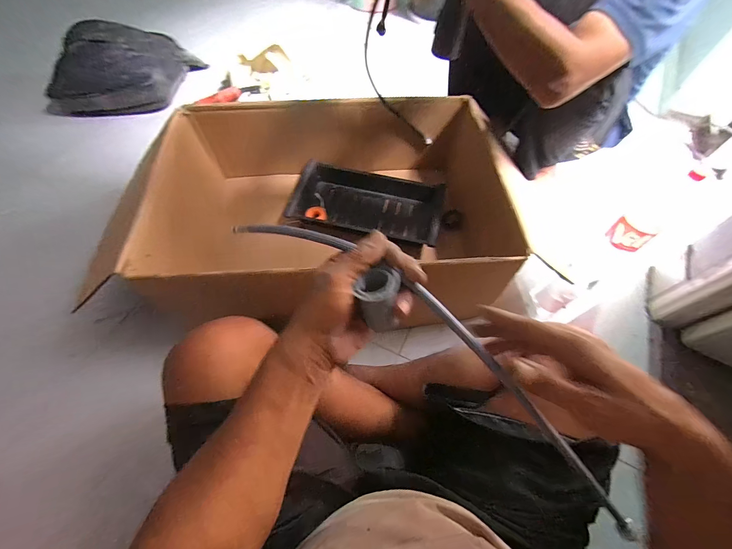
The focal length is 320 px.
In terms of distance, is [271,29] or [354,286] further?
[271,29]

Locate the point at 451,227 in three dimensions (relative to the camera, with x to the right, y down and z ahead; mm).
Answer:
(224, -122, 822)

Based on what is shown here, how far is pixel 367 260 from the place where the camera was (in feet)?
0.99

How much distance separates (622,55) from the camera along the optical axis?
0.47m

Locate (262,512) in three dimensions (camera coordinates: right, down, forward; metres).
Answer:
(-0.093, 0.214, 0.284)

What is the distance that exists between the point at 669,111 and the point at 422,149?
3.250ft

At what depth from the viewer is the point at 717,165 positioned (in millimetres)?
975

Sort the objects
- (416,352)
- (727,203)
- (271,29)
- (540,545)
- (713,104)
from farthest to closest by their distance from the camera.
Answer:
1. (271,29)
2. (713,104)
3. (727,203)
4. (416,352)
5. (540,545)

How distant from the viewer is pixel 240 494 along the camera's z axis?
0.890ft

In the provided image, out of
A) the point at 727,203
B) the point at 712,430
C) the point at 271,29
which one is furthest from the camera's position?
the point at 271,29

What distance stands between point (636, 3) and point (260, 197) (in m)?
0.89

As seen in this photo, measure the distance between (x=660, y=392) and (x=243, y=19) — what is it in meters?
1.91

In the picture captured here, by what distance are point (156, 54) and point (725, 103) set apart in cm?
183.3

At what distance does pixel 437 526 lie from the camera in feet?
1.04

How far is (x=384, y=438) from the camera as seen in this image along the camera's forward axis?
523mm

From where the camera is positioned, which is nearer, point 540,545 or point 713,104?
point 540,545

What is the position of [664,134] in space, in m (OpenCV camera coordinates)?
(1.083, -0.508, 1.143)

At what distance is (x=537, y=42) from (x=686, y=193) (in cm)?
95.2

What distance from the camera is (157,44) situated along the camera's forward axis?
112.3 centimetres

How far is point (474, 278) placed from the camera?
676 millimetres

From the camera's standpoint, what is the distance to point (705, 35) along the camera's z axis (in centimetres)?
99.8

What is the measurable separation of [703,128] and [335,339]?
1453 mm

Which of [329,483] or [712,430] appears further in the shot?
[329,483]
